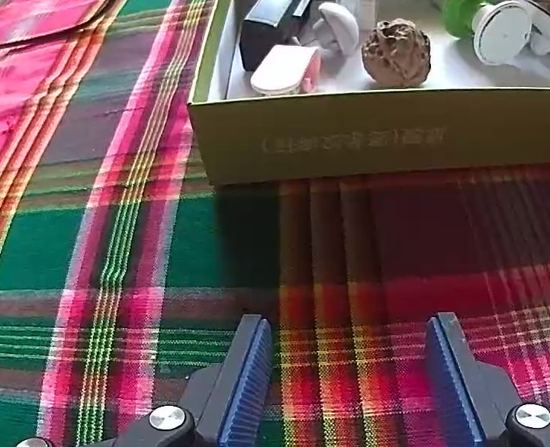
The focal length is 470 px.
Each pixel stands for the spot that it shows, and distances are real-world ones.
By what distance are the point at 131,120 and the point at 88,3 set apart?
0.551 feet

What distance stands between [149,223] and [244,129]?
1.94 inches

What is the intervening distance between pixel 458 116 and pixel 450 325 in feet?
0.233

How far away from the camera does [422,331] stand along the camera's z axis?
126mm

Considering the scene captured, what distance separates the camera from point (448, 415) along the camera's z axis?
0.087 metres

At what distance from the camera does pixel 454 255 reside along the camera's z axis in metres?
0.139

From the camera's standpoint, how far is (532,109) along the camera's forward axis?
13.3cm

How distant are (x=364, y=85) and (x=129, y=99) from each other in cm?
11.0

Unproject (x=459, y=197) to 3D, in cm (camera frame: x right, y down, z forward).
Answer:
(6.3, -0.9, 15.2)

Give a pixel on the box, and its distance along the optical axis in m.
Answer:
(462,136), 0.145 m

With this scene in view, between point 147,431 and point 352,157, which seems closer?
point 147,431

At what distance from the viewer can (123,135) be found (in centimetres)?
19.7

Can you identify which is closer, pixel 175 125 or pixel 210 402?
pixel 210 402

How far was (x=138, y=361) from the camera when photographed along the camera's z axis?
13.2 cm

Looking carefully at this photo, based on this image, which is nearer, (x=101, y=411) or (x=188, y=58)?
(x=101, y=411)

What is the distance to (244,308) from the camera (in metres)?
0.139

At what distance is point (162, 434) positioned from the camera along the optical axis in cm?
7.6

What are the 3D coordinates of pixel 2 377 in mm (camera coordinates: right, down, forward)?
(-92, 51, 132)
